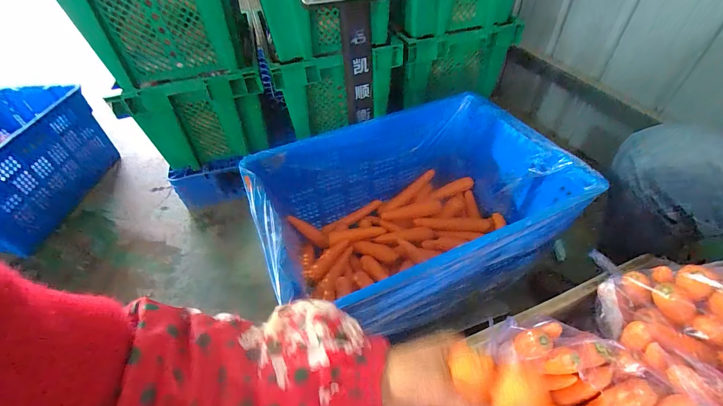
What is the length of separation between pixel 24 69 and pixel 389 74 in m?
0.997

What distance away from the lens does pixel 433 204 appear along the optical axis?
0.842 m

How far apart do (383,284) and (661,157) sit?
0.479 m

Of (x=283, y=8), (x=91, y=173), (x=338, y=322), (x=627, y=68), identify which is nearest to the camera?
(x=338, y=322)

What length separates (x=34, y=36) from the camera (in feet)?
2.634

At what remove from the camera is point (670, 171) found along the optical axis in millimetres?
507

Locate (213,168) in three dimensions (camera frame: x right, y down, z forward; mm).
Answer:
(-446, -104, 971)

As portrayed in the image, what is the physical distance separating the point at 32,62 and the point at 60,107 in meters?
0.133

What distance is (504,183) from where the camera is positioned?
0.738 meters

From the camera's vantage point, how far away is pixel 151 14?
611mm

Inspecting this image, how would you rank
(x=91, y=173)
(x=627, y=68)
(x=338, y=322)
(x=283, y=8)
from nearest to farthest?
(x=338, y=322), (x=283, y=8), (x=627, y=68), (x=91, y=173)

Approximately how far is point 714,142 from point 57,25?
133.0 centimetres

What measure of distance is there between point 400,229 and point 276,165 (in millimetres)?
345

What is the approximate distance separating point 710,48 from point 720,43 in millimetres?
18

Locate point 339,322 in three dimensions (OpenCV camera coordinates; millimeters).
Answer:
(-20, 107, 290)

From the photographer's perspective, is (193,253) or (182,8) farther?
(193,253)

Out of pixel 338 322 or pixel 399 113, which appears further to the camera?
pixel 399 113

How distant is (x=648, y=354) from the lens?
395mm

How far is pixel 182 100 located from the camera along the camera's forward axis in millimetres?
772

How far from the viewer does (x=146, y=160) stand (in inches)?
46.22

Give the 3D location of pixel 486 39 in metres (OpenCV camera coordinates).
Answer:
(0.337, -0.441, 0.871)

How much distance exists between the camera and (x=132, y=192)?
3.536 ft

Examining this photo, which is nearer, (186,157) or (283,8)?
(283,8)
